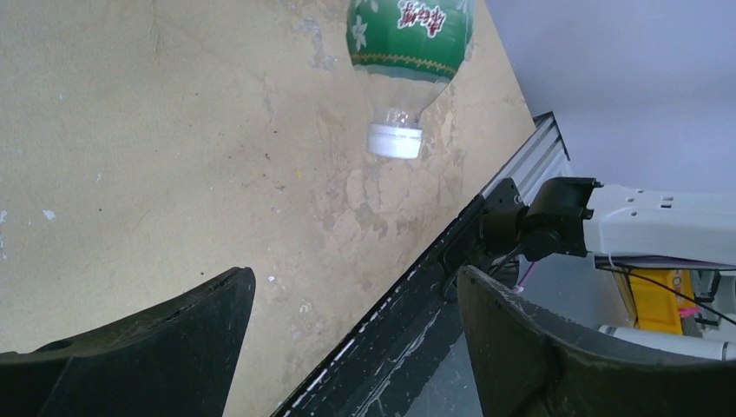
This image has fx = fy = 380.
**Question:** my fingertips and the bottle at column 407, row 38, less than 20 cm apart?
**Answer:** yes

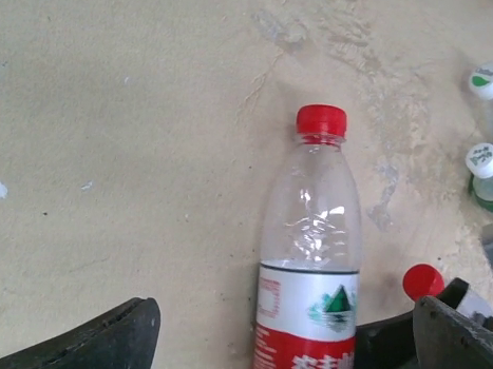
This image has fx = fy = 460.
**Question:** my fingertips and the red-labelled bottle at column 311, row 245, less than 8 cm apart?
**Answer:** no

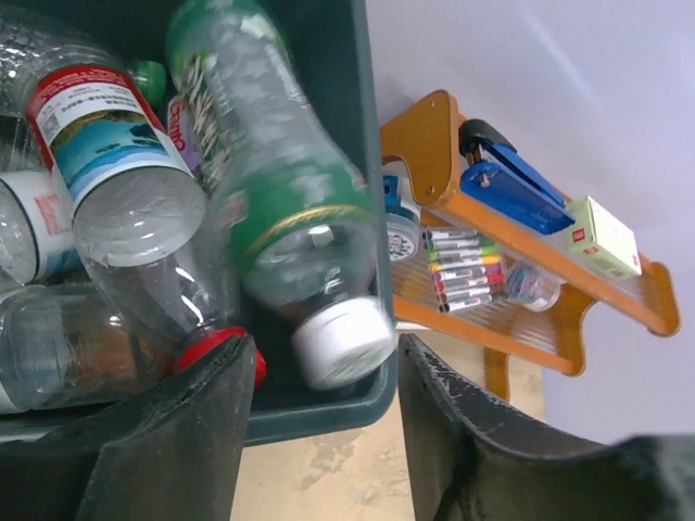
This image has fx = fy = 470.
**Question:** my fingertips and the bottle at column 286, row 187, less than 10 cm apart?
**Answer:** yes

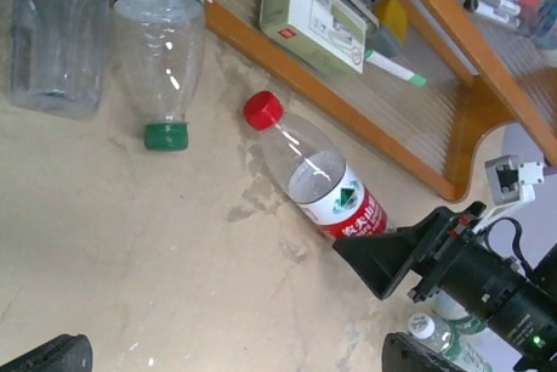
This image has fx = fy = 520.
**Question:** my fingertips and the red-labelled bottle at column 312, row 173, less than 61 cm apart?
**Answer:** yes

